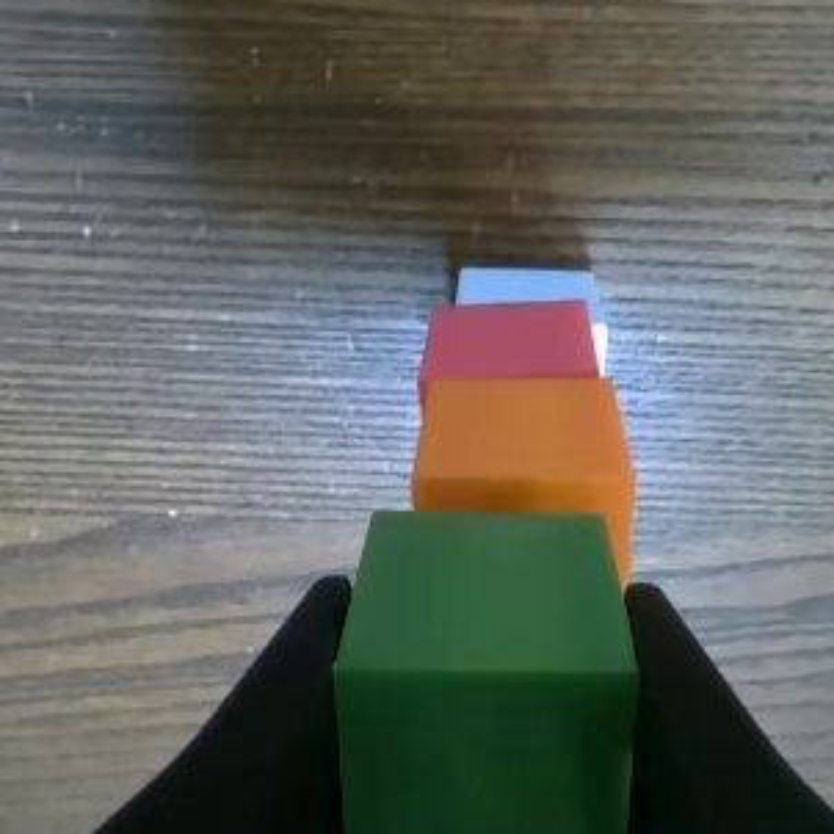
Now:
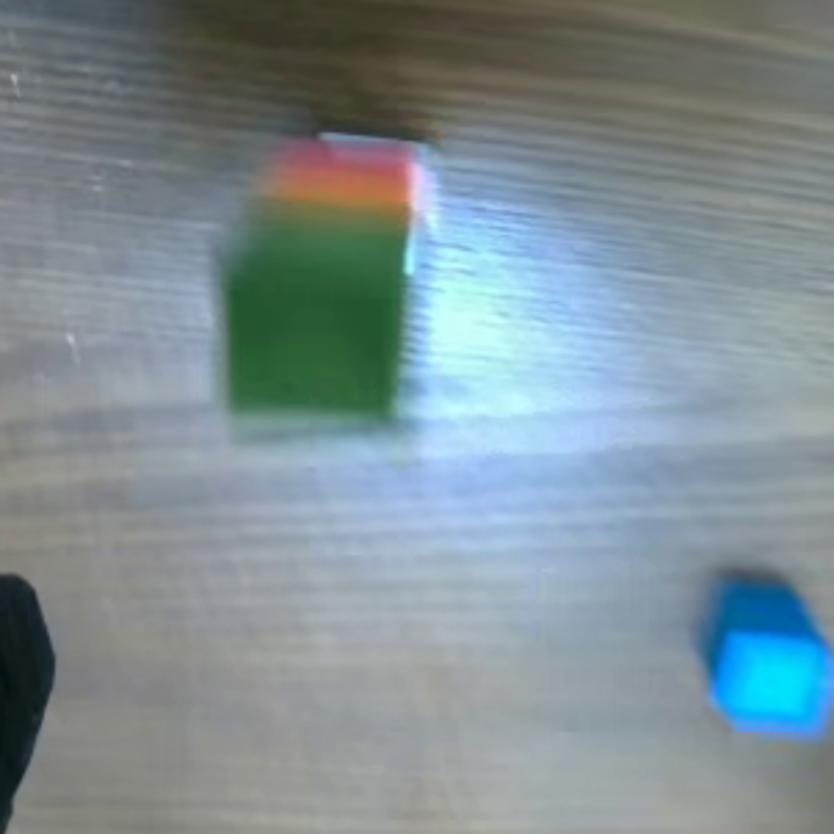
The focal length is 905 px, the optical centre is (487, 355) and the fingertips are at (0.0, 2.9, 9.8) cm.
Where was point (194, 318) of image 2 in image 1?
[316, 485]
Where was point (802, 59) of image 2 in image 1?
out of view
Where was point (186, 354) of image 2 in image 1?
[304, 523]
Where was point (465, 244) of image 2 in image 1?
[637, 384]
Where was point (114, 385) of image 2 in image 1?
[225, 557]
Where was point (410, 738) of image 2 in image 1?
out of view
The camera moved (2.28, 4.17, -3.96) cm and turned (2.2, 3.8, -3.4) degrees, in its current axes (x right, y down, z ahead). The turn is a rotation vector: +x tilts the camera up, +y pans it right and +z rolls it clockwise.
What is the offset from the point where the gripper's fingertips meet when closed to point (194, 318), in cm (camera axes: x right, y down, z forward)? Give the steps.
Same point in image 1: (316, 485)
Lens distortion: small
Corrected for the turn = (316, 485) rotated by (-2.2, -3.8, 3.4) degrees = (243, 511)
Parallax in y = 511 - 318 = 193 px
Pixels from centre = 511 - 355 = 156 px
Depth = (focal length * move down - pixels from centre * move ahead) / parallax = (905 * 4.17 - 156 * (-3.96)) / 193 = (3773.85 - (-617.76)) / 193 = 4391.61 / 193 = 22.8 cm
Right of the camera = (x - centre x) * depth / focal length = (194 - 487) * 22.8 / 905 = -7.4 cm
Down from the camera = (y - centre y) * depth / focal length = (318 - 355) * 22.8 / 905 = -0.9 cm
Offset = (right, down, depth) - fingertips = (-7.4, -0.9, 22.8) - (0.0, 2.9, 9.8) = (-7.4, -3.8, 13.0) cm
If I closed now, would that point be between the fingertips? no
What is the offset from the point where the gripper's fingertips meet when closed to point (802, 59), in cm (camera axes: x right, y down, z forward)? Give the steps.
Same point in image 1: out of view, so can't triangulate
Depth ~ 21.0 cm
Right of the camera = (x - centre x) * depth / focal length = (802 - 487) * 21.0 / 905 = 7.3 cm
Down from the camera = (y - centre y) * depth / focal length = (59 - 355) * 21.0 / 905 = -6.9 cm
Offset = (right, down, depth) - fingertips = (7.3, -6.9, 21.0) - (0.0, 2.9, 9.8) = (7.3, -9.8, 11.2) cm
If I closed now, would that point be between the fingertips? no
